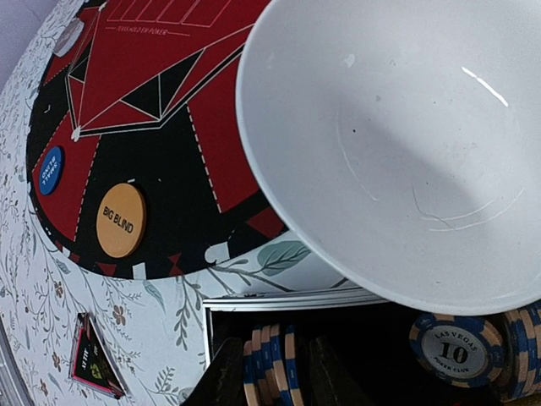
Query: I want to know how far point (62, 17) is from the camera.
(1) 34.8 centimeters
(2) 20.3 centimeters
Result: (1) 34.8 centimeters
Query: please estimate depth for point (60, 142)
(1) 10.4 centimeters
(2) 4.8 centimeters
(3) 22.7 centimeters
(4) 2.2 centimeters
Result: (3) 22.7 centimeters
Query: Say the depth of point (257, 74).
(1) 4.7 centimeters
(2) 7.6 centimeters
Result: (2) 7.6 centimeters
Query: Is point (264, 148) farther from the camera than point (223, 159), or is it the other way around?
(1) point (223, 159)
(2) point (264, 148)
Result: (1) point (223, 159)
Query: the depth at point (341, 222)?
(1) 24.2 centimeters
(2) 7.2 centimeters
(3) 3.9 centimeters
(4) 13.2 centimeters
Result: (2) 7.2 centimeters
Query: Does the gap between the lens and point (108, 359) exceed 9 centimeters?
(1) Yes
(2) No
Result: (1) Yes
